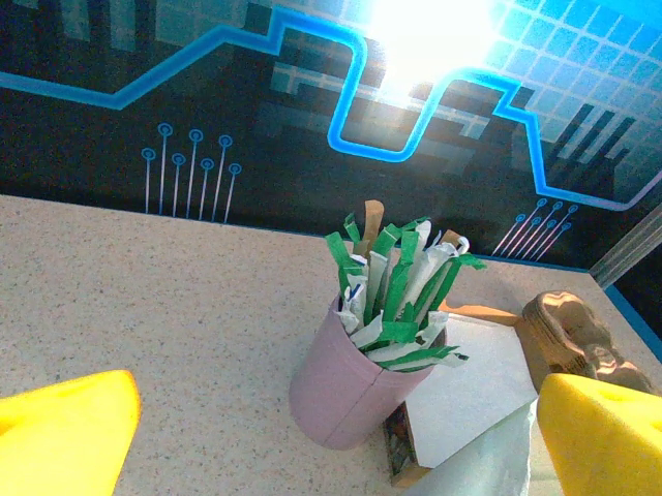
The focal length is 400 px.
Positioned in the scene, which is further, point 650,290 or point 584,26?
point 650,290

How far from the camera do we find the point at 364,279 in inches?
11.24

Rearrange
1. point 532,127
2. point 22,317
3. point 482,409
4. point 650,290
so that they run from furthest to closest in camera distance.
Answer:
point 650,290
point 532,127
point 482,409
point 22,317

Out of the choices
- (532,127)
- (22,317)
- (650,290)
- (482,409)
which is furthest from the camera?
(650,290)

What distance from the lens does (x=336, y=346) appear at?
0.326 m

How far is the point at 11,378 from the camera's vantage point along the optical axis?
360mm

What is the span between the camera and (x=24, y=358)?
37.6 centimetres

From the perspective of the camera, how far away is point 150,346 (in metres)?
0.423

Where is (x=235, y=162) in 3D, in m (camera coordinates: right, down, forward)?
(-0.130, -0.115, 0.546)

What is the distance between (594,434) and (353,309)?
0.220 metres

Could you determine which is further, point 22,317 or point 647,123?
point 647,123

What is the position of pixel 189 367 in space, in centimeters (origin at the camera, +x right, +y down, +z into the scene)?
(-14.8, 12.6, 42.0)

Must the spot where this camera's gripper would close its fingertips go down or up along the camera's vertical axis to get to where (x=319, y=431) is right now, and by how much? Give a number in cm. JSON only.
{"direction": "down", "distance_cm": 14.5}

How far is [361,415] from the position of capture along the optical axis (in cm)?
35.6

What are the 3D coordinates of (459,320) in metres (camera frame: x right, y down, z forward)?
(0.173, 0.099, 0.540)

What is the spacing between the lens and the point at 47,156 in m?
0.496

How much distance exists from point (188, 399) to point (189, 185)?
0.292 m

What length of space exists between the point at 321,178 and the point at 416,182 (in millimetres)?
150

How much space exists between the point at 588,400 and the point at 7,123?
59.9 centimetres

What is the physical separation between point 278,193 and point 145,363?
0.964 feet

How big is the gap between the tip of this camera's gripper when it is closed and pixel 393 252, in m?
0.232

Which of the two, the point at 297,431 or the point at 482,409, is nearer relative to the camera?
the point at 297,431

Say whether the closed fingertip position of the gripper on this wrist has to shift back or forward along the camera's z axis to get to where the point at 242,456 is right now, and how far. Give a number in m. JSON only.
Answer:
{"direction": "forward", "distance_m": 0.281}

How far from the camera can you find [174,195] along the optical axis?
22.26 inches

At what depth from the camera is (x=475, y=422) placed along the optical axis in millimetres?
446

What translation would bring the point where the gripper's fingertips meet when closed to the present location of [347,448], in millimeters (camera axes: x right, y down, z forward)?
(15, 170, 312)

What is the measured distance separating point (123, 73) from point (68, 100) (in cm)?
7.3
